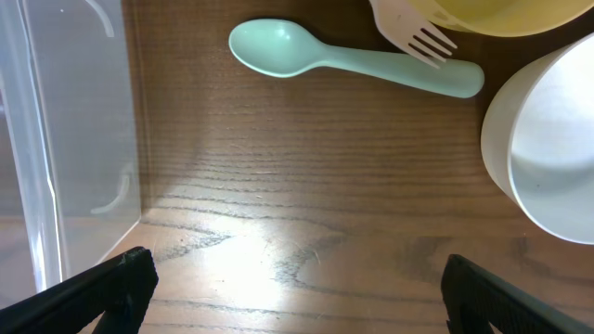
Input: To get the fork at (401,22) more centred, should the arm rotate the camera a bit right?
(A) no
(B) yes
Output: B
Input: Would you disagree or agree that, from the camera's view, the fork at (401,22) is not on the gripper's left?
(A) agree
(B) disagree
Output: A
